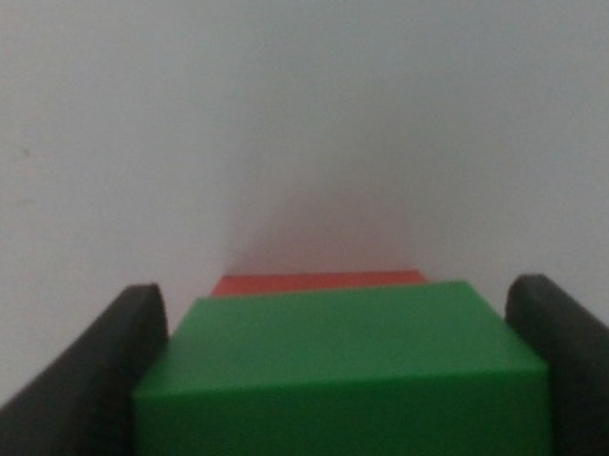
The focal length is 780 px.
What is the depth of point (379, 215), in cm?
19.7
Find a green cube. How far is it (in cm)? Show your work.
Location: (378, 371)
Edge pixels: (151, 369), (546, 369)
Span in the image = 546 − 151 = 395 px
True span ≈ 5.2 cm
Depth = focal length × true span ÷ span in the image = 780 × 5.2 ÷ 395 = 10.3 cm
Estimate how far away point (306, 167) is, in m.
0.194
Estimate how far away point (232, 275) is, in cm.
19.1
